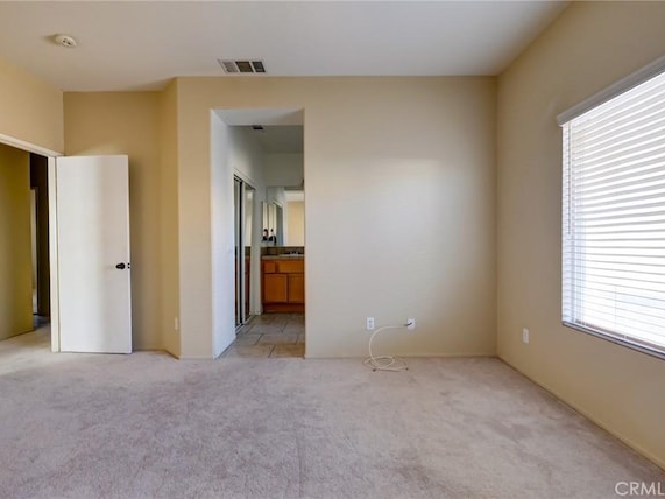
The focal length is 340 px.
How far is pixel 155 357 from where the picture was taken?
10.9 feet

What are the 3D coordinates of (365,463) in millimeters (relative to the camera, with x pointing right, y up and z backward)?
(162, -1062, -1680)

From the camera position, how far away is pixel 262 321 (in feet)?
16.0

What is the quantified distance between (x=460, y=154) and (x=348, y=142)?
1089 mm

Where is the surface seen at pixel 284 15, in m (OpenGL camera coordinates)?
(-0.33, 1.63, -2.36)

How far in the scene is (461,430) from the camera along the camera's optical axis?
6.47 ft

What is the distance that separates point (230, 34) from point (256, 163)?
268 centimetres

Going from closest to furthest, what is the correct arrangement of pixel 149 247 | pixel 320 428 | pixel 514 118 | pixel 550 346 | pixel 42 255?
pixel 320 428, pixel 550 346, pixel 514 118, pixel 149 247, pixel 42 255

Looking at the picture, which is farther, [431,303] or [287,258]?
[287,258]

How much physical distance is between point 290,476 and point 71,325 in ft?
10.3

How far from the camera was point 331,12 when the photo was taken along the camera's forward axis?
7.65 feet

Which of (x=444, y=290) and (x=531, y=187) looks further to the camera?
(x=444, y=290)

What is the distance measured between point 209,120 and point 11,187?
9.67 ft

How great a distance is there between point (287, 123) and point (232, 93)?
1.99 ft

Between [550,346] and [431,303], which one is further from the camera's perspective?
[431,303]

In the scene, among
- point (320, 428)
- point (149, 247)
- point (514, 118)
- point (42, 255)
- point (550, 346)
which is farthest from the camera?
point (42, 255)

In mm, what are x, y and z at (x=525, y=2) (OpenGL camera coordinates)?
(1287, 1640, -2252)

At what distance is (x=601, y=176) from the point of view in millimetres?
2072

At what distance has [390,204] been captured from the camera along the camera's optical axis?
3.28m

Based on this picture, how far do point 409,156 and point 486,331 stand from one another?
1.86 m

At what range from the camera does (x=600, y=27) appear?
6.62ft

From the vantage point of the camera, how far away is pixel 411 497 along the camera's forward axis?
1447mm

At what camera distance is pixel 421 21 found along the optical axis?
96.2 inches
